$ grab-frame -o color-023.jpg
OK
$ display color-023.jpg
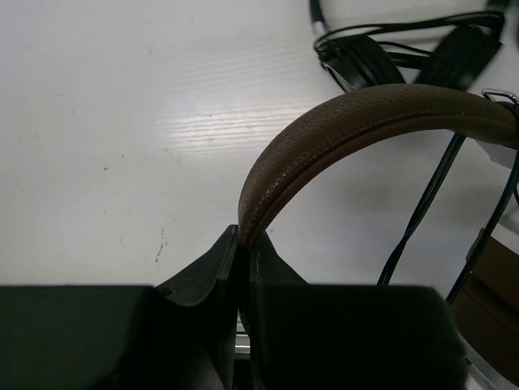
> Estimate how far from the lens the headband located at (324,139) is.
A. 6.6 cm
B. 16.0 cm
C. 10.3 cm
C.
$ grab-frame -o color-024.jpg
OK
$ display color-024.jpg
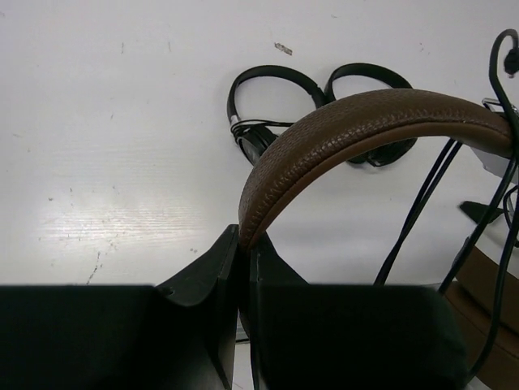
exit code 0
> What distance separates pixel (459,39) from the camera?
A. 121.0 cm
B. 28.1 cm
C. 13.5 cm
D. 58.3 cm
D.
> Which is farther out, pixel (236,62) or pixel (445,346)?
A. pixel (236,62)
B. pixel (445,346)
A.
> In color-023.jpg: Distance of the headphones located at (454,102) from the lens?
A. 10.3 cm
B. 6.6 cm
A.
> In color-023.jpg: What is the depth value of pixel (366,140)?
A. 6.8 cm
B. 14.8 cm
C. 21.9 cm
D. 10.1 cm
D.
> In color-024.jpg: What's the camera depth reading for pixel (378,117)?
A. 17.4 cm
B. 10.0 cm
B.
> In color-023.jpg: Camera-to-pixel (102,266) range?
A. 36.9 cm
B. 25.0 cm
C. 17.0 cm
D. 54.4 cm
A.
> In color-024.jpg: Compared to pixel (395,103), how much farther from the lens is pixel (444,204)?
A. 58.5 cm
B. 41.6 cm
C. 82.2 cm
B.
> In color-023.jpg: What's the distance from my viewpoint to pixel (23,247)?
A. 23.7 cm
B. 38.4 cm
B.
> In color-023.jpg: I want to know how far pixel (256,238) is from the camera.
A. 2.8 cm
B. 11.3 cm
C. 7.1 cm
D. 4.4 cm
B.
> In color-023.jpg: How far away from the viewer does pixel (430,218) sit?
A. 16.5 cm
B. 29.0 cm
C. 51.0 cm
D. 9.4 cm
B.
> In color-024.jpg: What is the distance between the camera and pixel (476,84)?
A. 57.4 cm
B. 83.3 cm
A.
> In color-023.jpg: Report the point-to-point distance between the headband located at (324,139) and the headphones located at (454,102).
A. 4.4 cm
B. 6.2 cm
A.
